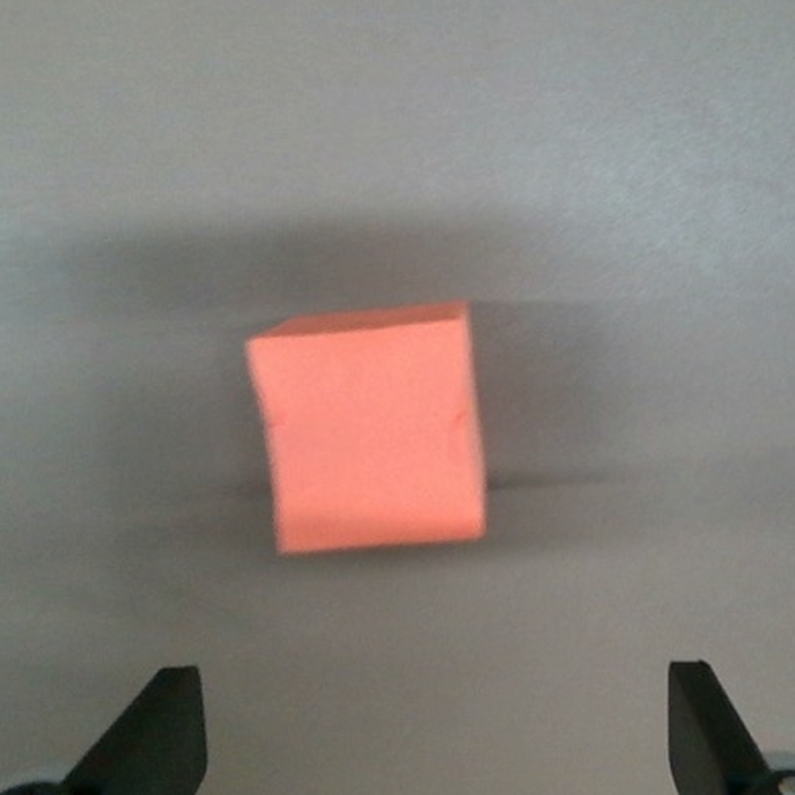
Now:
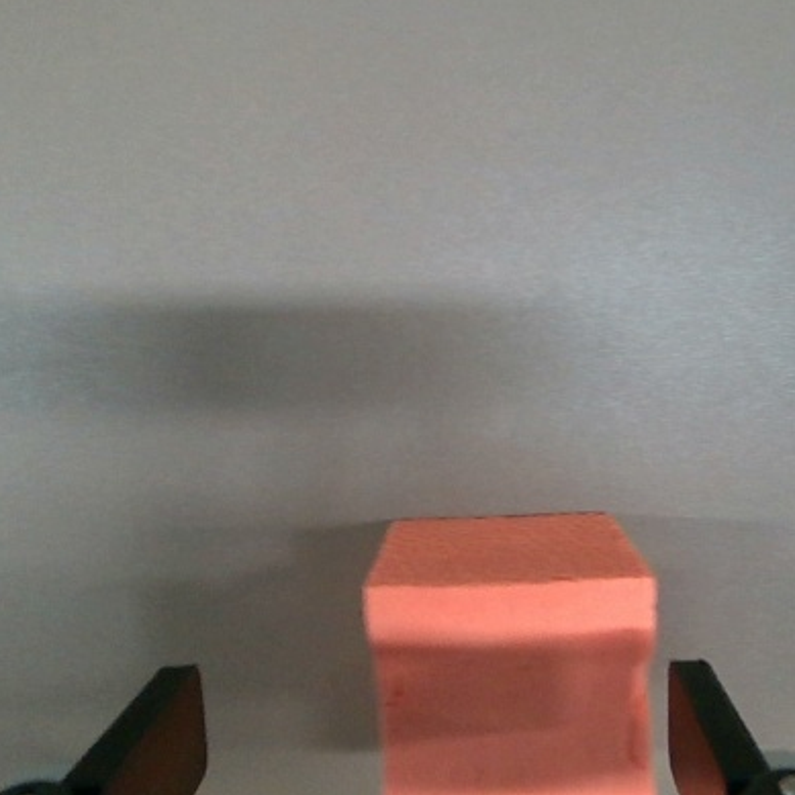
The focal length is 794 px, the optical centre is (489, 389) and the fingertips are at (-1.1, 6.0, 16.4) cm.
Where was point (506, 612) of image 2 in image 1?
[355, 351]
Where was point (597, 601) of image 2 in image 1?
[423, 339]
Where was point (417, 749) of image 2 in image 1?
[300, 460]
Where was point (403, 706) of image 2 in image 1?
[286, 429]
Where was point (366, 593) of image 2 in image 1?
[250, 345]
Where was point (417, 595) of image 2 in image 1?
[288, 344]
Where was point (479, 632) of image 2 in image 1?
[334, 370]
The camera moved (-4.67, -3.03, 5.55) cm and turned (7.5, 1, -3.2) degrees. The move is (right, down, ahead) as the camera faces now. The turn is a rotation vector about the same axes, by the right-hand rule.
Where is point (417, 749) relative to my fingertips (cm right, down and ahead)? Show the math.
Match in image 1: (300, 460)
Lens distortion: small
With the camera's turn undone = (300, 460) rotated by (-7.5, -1, 3.2) degrees = (275, 556)
Disparity in y = 556 - 749 = -193 px
Pixels from centre = 556 - 389 = 167 px
Depth = (focal length * move down - pixels from centre * move ahead) / disparity = (794 * (-3.03) - 167 * 5.55) / (-193) = (-2405.82 - 926.85) / (-193) = -3332.67 / (-193) = 17.3 cm
Right of the camera = (x - centre x) * depth / focal length = (417 - 489) * 17.3 / 794 = -1.6 cm
Down from the camera = (y - centre y) * depth / focal length = (749 - 389) * 17.3 / 794 = 7.8 cm
Offset = (right, down, depth) - fingertips = (-1.6, 7.8, 17.3) - (-1.1, 6.0, 16.4) = (-0.5, 1.8, 0.9) cm
Between the fingers? no
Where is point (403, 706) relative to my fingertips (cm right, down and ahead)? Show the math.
Match in image 1: (286, 429)
Lens distortion: small
With the camera's turn undone = (286, 429) rotated by (-7.5, -1, 3.2) degrees = (263, 523)
Disparity in y = 523 - 706 = -183 px
Pixels from centre = 523 - 389 = 134 px
Depth = (focal length * move down - pixels from centre * move ahead) / disparity = (794 * (-3.03) - 134 * 5.55) / (-183) = (-2405.82 - 743.7) / (-183) = -3149.52 / (-183) = 17.2 cm
Right of the camera = (x - centre x) * depth / focal length = (403 - 489) * 17.2 / 794 = -1.9 cm
Down from the camera = (y - centre y) * depth / focal length = (706 - 389) * 17.2 / 794 = 6.9 cm
Offset = (right, down, depth) - fingertips = (-1.9, 6.9, 17.2) - (-1.1, 6.0, 16.4) = (-0.8, 0.9, 0.8) cm
Between the fingers? maybe
